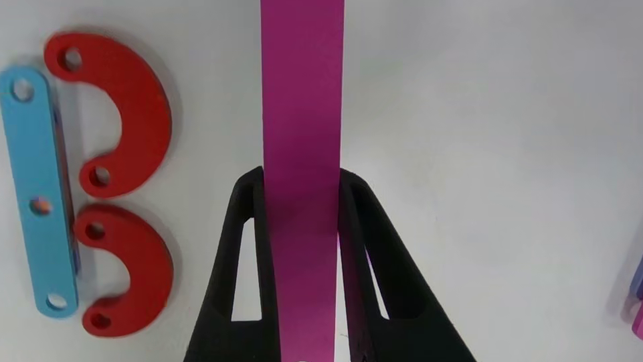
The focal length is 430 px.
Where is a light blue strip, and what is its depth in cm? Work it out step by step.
Position in the image: (38, 191)
Edge pixels: (20, 65), (65, 317)
Size in the image = √((65 - 20)² + (317 - 65)²) = 256 px
Real size ≈ 12.0 cm
Distance = focal length · real size / size in the image = 430 · 12.0 / 256 = 20.2 cm
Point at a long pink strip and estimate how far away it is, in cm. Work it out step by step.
Position in the image: (303, 98)
Edge pixels: (264, 178), (338, 180)
Size in the image = √((338 - 264)² + (180 - 178)²) = 74 px
Real size ≈ 2.0 cm
Distance = focal length · real size / size in the image = 430 · 2.0 / 74 = 11.6 cm
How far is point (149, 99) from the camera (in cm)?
18.3
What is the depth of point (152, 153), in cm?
19.2
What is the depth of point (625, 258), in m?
0.22
